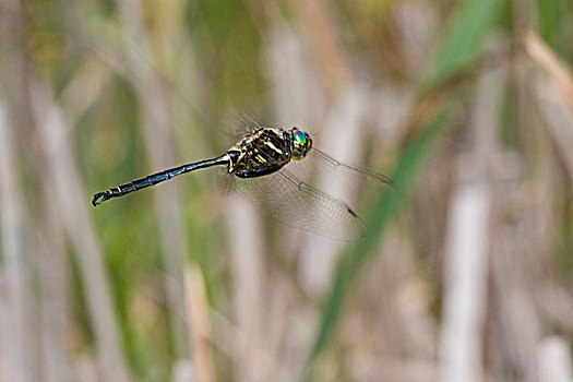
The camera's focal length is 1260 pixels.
If I'm looking through this camera, how far away is pixel 157,83 (centimeters)? Number only. Answer: 34.9
Camera distance of the dragonfly seen at 277,180 (centimeters)? Number only. Answer: 28.7
Range to pixel 463,312 (centimeters)? Number only. Answer: 36.5
Camera distance of pixel 408,152 (centimeters)? Number only. Answer: 33.1
is the camera less than 20 cm away from pixel 10,76
Reply YES or NO. Answer: NO
